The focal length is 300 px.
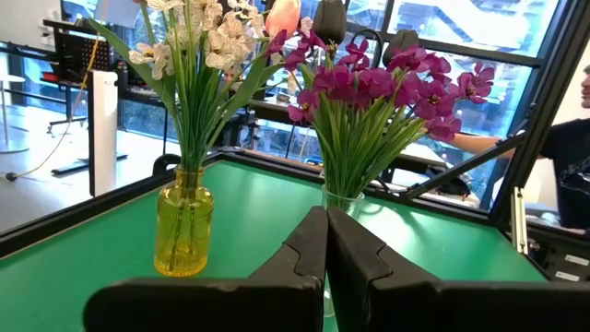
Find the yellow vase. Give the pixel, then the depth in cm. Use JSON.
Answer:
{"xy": [183, 226], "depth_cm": 34.0}

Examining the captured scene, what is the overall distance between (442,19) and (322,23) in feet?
11.66

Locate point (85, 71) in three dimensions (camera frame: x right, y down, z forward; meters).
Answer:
(-1.487, -0.683, 2.069)

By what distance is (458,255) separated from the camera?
0.54m

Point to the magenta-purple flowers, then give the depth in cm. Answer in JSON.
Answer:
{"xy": [378, 88], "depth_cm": 25.0}

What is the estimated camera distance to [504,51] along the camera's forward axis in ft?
10.10

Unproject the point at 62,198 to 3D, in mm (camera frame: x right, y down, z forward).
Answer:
(-1691, 212, 2122)

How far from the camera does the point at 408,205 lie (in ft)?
2.45

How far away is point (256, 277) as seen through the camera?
0.199 ft

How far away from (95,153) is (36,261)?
6.582 feet

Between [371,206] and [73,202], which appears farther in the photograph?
[73,202]

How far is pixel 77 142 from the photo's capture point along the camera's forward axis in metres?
3.25

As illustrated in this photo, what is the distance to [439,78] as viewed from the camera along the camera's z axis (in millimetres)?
264

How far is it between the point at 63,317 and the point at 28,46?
4383 mm

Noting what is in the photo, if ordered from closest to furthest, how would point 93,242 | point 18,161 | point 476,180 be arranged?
1. point 93,242
2. point 18,161
3. point 476,180

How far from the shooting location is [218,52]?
0.27 metres

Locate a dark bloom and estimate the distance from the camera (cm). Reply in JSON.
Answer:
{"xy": [328, 18], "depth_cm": 29.9}

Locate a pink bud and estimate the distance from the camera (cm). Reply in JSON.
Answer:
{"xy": [282, 17], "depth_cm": 30.5}

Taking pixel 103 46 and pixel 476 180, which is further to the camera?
pixel 476 180

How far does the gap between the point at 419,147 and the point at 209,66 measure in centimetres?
111.6

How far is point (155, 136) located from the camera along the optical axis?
3558 millimetres
